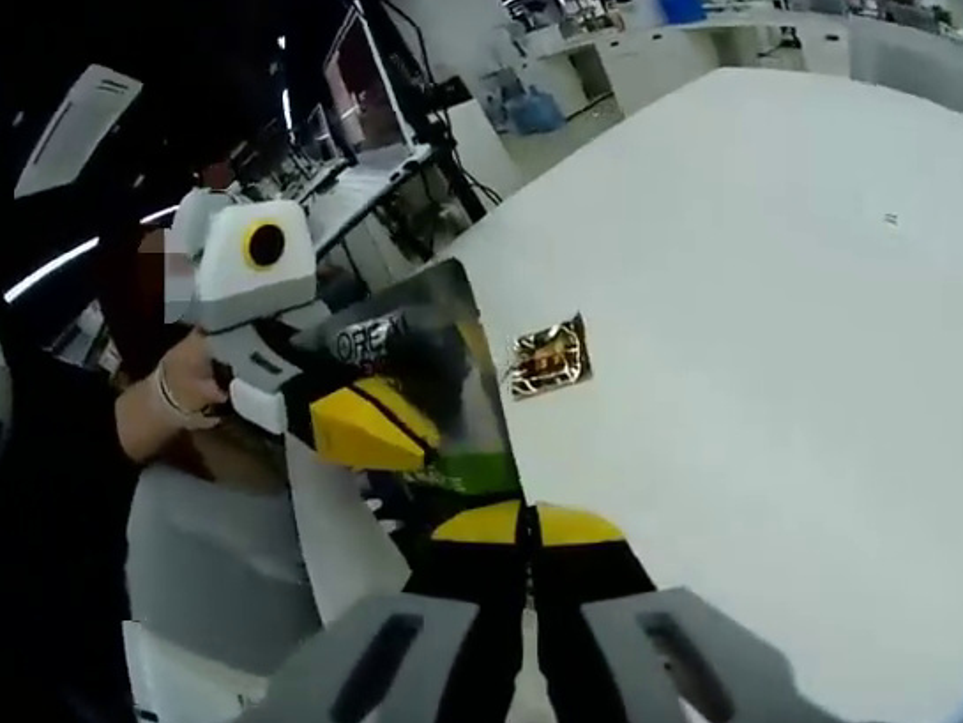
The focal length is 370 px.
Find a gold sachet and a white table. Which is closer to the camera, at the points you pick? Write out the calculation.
Gold sachet: pixel (550, 356), depth ≈ 28.8 cm
White table: pixel (803, 320), depth ≈ 20.7 cm
Depths: 20.7 < 28.8
Closer: white table
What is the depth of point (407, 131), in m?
0.409
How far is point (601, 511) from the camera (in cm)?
19.3
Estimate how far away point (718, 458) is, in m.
0.183
